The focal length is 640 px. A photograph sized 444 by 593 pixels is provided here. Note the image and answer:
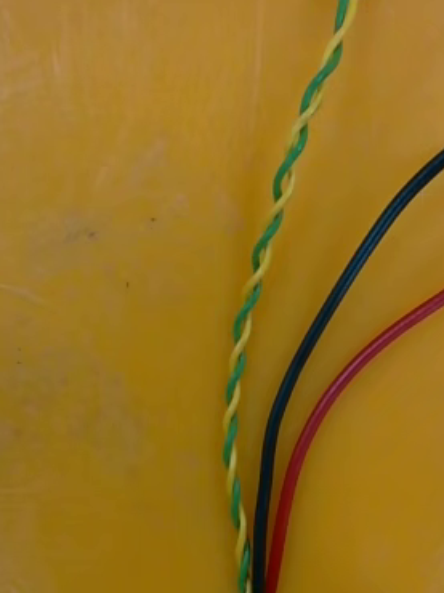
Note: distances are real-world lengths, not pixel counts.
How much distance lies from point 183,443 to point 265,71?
5.3 cm

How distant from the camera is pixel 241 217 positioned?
0.090 meters

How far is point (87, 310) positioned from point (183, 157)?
0.025 metres

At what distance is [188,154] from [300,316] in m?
0.027

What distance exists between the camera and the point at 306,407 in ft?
0.302

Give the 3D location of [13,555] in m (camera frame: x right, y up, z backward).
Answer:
(-0.033, -0.040, -0.095)

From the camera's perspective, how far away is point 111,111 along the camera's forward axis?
8.9 centimetres

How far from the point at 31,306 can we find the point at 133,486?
3.1 cm

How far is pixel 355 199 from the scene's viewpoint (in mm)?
89

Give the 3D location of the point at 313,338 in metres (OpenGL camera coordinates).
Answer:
(0.013, -0.006, -0.090)

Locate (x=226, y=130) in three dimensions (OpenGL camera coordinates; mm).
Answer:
(1, 22, -89)

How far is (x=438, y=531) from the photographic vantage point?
93mm

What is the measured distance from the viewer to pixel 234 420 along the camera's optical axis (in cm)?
9.2

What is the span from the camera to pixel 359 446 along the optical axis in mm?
92

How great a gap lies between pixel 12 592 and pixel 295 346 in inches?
2.33

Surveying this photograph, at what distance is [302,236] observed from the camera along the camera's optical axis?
9.0 cm

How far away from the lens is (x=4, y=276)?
9.2cm

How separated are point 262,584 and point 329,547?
0.039ft
